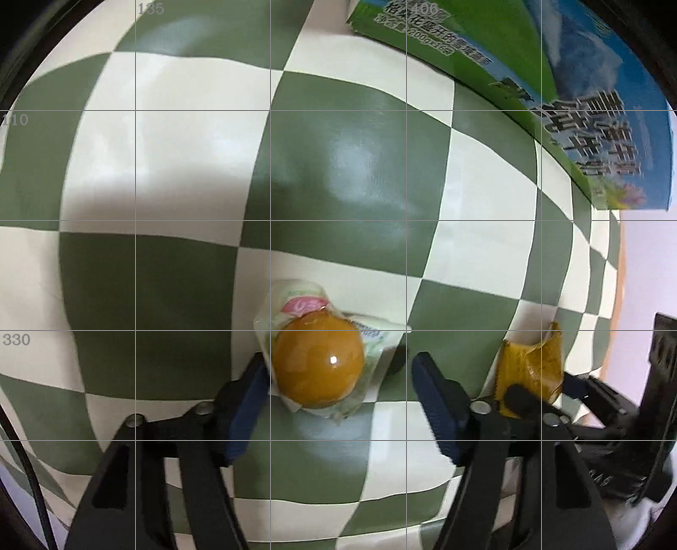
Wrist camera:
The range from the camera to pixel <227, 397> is 69mm.
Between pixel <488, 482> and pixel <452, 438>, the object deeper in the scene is pixel <452, 438>.
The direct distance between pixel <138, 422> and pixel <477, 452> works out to 96mm.
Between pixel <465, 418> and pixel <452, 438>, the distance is 7mm.
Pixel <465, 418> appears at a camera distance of 64mm.
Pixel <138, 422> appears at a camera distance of 53mm.
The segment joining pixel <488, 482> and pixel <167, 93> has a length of 156mm.
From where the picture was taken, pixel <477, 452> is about 49mm away.
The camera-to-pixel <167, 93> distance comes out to 61mm.
